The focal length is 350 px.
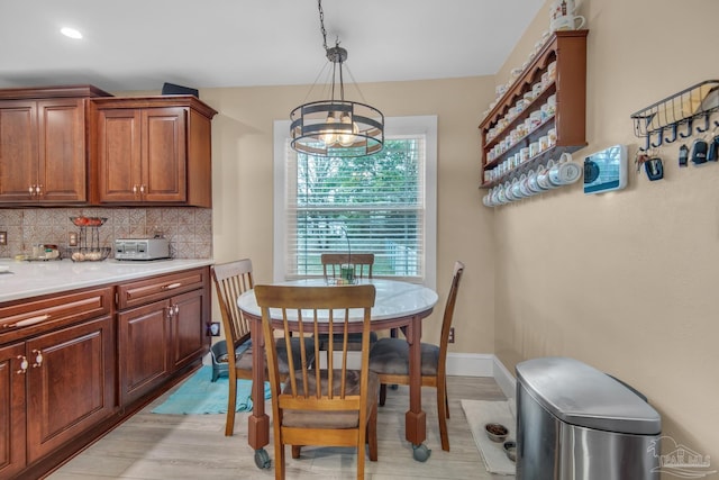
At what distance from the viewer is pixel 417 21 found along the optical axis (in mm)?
2117

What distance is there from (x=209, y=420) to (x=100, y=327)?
845 mm

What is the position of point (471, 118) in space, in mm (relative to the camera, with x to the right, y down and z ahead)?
(912, -990, 2846)

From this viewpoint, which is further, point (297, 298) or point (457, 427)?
point (457, 427)

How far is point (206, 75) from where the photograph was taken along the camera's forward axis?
2850mm

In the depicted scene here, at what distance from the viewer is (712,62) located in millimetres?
931

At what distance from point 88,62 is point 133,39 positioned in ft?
1.95

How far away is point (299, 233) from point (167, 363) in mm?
1381

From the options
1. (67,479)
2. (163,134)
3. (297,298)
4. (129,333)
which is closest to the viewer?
(297,298)

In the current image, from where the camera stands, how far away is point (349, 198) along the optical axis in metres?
2.96

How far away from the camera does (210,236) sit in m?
3.10

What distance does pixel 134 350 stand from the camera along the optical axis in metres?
2.19

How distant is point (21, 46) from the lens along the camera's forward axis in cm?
237

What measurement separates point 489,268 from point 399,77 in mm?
1721

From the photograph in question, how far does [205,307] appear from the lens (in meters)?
2.99

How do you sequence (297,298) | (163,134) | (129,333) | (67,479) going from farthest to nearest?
(163,134) → (129,333) → (67,479) → (297,298)

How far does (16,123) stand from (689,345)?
4.16 meters

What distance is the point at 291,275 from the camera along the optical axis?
3.04 metres

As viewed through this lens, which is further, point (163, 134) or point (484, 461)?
point (163, 134)

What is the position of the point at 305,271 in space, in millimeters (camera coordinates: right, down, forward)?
(-475, 274, 3043)

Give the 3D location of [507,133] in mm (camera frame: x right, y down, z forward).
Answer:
(968, -699, 2285)

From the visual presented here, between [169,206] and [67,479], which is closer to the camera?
[67,479]

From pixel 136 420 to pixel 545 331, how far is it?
2512mm
